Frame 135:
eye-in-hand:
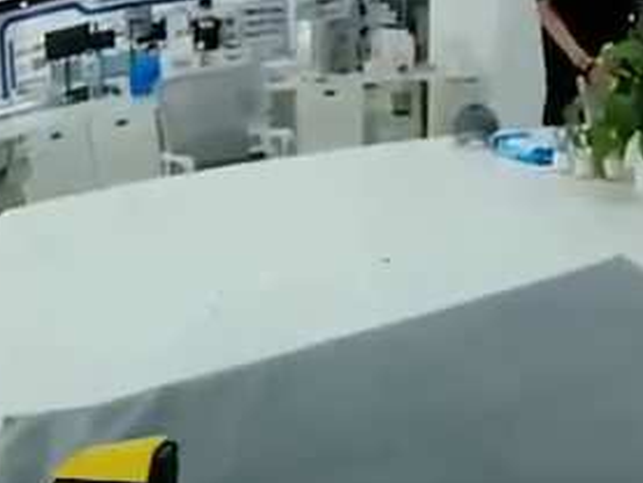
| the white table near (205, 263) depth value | 65 centimeters. |
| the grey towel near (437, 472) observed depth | 30 centimeters. |
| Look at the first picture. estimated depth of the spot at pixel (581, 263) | 54 centimeters. |
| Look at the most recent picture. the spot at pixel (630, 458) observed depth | 27 centimeters. |
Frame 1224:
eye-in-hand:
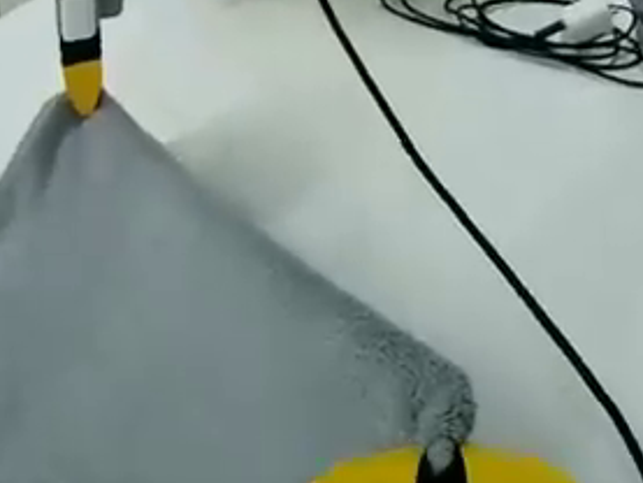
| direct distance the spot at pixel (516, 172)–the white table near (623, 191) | 7 centimeters. |
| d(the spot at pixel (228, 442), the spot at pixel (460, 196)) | 19 centimeters. |
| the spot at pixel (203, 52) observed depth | 47 centimeters. |
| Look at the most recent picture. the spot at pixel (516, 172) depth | 30 centimeters. |
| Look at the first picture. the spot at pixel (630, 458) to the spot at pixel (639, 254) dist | 36 centimeters. |
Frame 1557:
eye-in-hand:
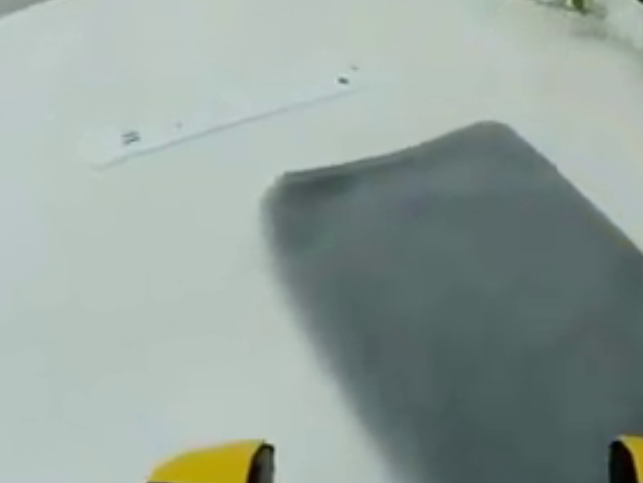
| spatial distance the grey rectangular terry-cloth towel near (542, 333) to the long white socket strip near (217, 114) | 31 centimeters. |
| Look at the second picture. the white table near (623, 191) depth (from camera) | 28 centimeters. |
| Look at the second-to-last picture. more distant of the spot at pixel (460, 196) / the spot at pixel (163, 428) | The spot at pixel (460, 196). |
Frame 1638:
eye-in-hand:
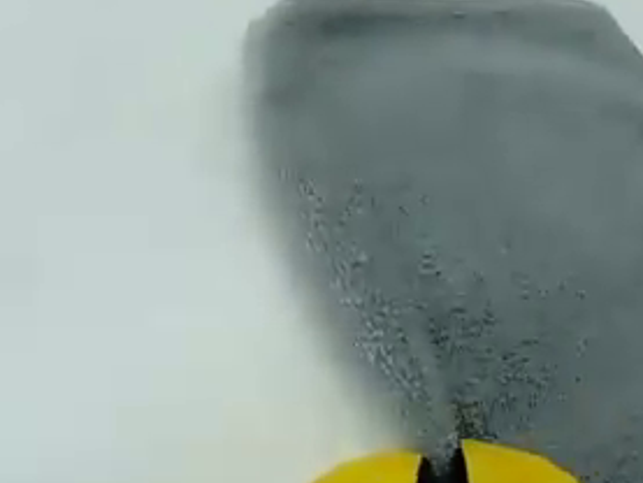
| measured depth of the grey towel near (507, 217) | 14 centimeters. |
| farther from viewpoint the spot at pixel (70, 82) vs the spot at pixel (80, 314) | The spot at pixel (70, 82). |
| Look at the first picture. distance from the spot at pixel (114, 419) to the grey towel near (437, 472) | 27 centimeters. |
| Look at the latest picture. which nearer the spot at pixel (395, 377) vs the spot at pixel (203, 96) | The spot at pixel (395, 377). |
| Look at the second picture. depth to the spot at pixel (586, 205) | 27 centimeters. |
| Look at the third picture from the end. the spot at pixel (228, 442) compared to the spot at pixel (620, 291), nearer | The spot at pixel (228, 442). |
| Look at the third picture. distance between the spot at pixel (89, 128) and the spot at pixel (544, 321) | 39 centimeters. |
